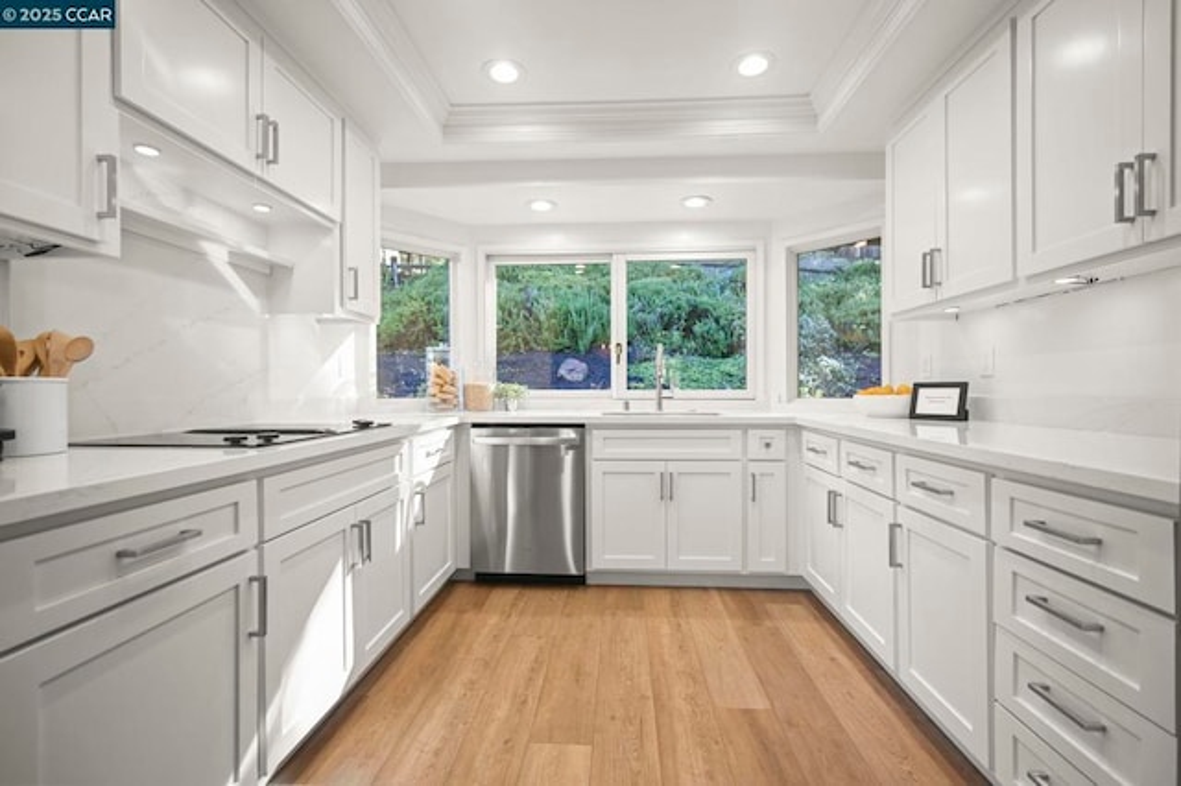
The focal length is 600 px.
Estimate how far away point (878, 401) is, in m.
2.766
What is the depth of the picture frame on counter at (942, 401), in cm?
252.3
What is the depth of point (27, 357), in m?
1.293
